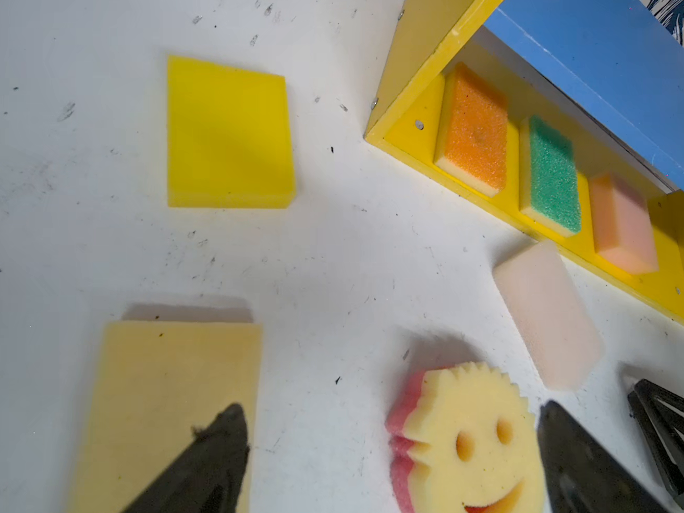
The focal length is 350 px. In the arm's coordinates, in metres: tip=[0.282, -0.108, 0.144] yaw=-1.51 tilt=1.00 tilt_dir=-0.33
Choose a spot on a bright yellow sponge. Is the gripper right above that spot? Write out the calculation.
Bright yellow sponge: pixel (228, 133)
Going straight down, the gripper lands at: (265, 404)
Gap right in the picture ≈ -0.048 m
Gap up in the picture ≈ 0.140 m
Picture right, in the arm's axes = (cos(yaw), sin(yaw)) = (cos(-1.51), sin(-1.51)) = (0.061, -0.998)
Picture up, in the arm's axes = (-sin(yaw), cos(yaw)) = (0.998, 0.061)
Move = gap right × picture right + gap up × picture up = -0.048 × (0.061, -0.998) + 0.140 × (0.998, 0.061) = (0.137, 0.056) m
Goal = tip + move = (0.282, -0.108) + (0.137, 0.056) = (0.419, -0.052) m
Distance to move = √(0.137² + 0.056²) = 0.148 m
Lined up (within 0.02 m)? 0.148 ≥ 0.02, so no
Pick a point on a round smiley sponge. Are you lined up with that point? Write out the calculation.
Round smiley sponge: pixel (466, 447)
Going straight down, the gripper lands at: (265, 404)
Gap right in the picture ≈ 0.116 m
Gap up in the picture ≈ -0.024 m
Picture right, in the arm's axes = (cos(yaw), sin(yaw)) = (cos(-1.51), sin(-1.51)) = (0.061, -0.998)
Picture up, in the arm's axes = (-sin(yaw), cos(yaw)) = (0.998, 0.061)
Move = gap right × picture right + gap up × picture up = 0.116 × (0.061, -0.998) + (-0.024) × (0.998, 0.061) = (-0.017, -0.117) m
Goal = tip + move = (0.282, -0.108) + (-0.017, -0.117) = (0.265, -0.225) m
Distance to move = √((-0.017)² + (-0.117)²) = 0.118 m
Lined up (within 0.02 m)? 0.118 ≥ 0.02, so no
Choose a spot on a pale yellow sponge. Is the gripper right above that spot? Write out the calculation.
Pale yellow sponge: pixel (164, 399)
Going straight down, the gripper lands at: (265, 404)
Gap right in the picture ≈ -0.051 m
Gap up in the picture ≈ 0.004 m
Picture right, in the arm's axes = (cos(yaw), sin(yaw)) = (cos(-1.51), sin(-1.51)) = (0.061, -0.998)
Picture up, in the arm's axes = (-sin(yaw), cos(yaw)) = (0.998, 0.061)
Move = gap right × picture right + gap up × picture up = -0.051 × (0.061, -0.998) + 0.004 × (0.998, 0.061) = (0.001, 0.051) m
Goal = tip + move = (0.282, -0.108) + (0.001, 0.051) = (0.283, -0.057) m
Distance to move = √(0.001² + 0.051²) = 0.051 m
Lined up (within 0.02 m)? 0.051 ≥ 0.02, so no
